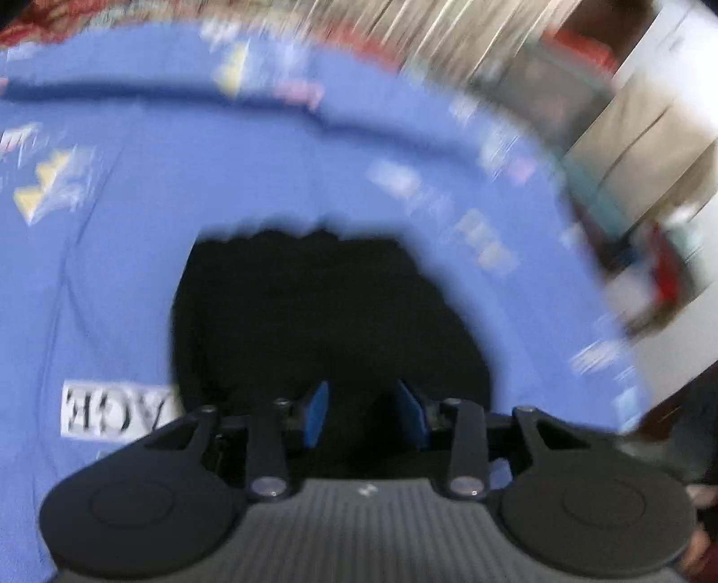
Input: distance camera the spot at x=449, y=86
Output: 806 mm
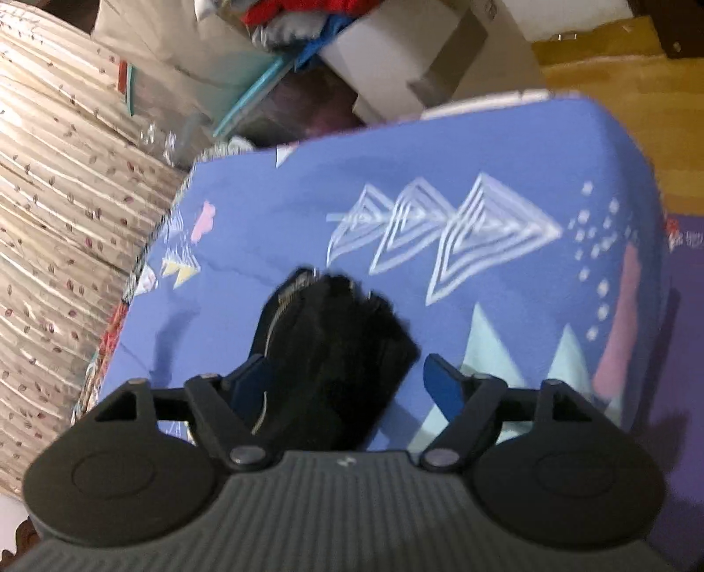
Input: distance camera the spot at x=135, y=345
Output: 540 mm
